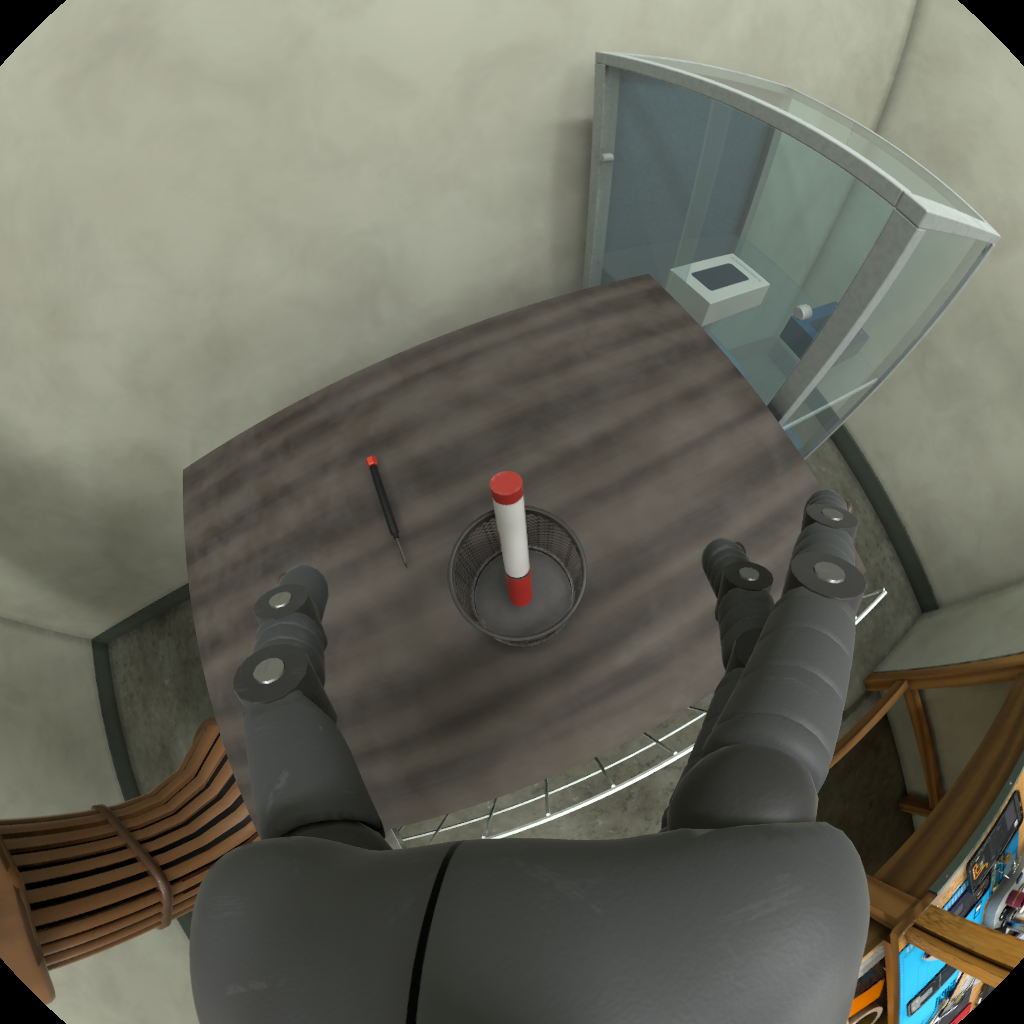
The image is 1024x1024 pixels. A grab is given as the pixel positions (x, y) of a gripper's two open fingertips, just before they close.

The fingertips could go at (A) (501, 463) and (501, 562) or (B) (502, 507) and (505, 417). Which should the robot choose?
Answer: A

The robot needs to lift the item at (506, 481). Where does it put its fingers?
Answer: [[487, 542], [542, 489]]

